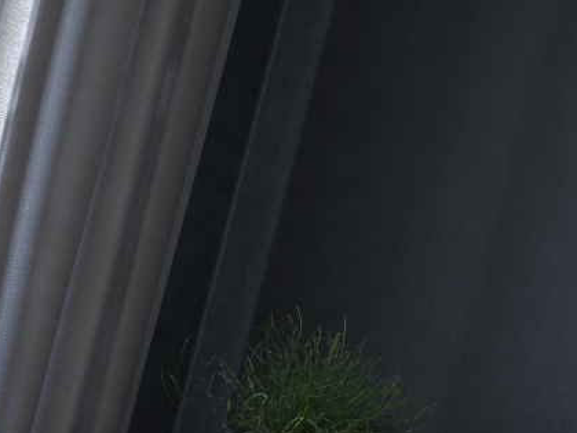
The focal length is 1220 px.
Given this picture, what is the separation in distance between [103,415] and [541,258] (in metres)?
1.02

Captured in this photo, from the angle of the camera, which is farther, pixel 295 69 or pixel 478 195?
pixel 295 69

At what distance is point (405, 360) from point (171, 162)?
2.21 ft

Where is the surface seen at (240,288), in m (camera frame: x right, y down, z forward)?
(-0.12, 0.18, 2.98)

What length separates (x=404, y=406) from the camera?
2.48 metres

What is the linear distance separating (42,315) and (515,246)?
98cm

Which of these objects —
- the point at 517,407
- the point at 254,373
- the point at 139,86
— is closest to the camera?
the point at 517,407

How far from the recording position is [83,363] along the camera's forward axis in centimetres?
260

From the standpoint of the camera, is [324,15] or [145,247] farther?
[324,15]

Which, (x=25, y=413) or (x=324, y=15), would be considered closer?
(x=25, y=413)

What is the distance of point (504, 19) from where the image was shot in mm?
2516

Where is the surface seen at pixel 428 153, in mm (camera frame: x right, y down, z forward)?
(293, -128, 2591)

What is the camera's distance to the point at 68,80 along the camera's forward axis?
101 inches

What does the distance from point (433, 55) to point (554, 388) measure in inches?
31.6

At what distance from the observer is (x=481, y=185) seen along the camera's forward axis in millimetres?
2460

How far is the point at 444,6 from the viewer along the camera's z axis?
266 centimetres

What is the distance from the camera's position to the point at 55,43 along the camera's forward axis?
249 cm

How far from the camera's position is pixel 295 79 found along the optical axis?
2.99 meters

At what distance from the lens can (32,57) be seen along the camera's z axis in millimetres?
2461

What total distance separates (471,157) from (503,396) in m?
0.50

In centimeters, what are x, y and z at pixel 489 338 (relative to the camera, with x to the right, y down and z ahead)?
(39, 24, 235)

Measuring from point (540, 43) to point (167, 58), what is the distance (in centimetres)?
77

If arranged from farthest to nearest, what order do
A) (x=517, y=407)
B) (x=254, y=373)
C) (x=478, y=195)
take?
(x=254, y=373) → (x=478, y=195) → (x=517, y=407)
